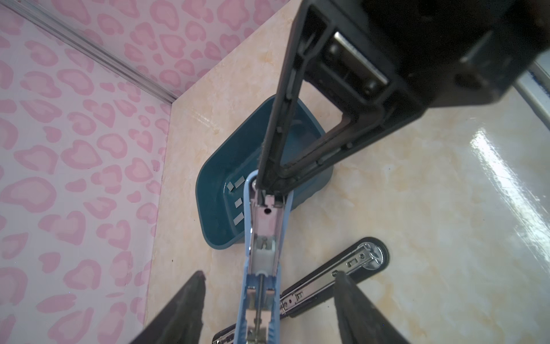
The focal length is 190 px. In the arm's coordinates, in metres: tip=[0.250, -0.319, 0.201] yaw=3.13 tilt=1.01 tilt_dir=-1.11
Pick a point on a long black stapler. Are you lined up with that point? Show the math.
Long black stapler: pixel (317, 284)
Spot straight below the gripper: (281, 280)
Offset right in the picture: about -0.042 m (measured parallel to the ground, though from here the point appears right of the landing spot)
Offset up in the picture: about -0.018 m
Picture right, in the arm's axes = (cos(yaw), sin(yaw)) = (cos(3.13), sin(3.13)) = (-1.000, 0.012)
Picture up, in the arm's axes = (-sin(yaw), cos(yaw)) = (-0.012, -1.000)
Move = offset right * picture right + offset up * picture up = -0.042 * (-1.000, 0.012) + (-0.018) * (-0.012, -1.000) = (0.042, 0.017) m
Target = tip + move = (0.250, -0.319) + (0.042, 0.017) = (0.292, -0.302) m
Length of the move = sqrt(0.042^2 + 0.017^2) = 0.045 m
Lined up (within 0.02 m)? 0.045 >= 0.02, so no
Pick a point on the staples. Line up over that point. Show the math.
Staples: pixel (238, 205)
Spot straight below the gripper: (281, 280)
Offset right in the picture: about -0.196 m
Offset up in the picture: about 0.096 m
Picture right, in the arm's axes = (cos(yaw), sin(yaw)) = (cos(3.13), sin(3.13)) = (-1.000, 0.012)
Picture up, in the arm's axes = (-sin(yaw), cos(yaw)) = (-0.012, -1.000)
Move = offset right * picture right + offset up * picture up = -0.196 * (-1.000, 0.012) + 0.096 * (-0.012, -1.000) = (0.195, -0.098) m
Target = tip + move = (0.250, -0.319) + (0.195, -0.098) = (0.445, -0.417) m
Length of the move = sqrt(0.195^2 + (-0.098)^2) = 0.218 m
Lined up before the move (within 0.02 m)? 0.218 >= 0.02, so no
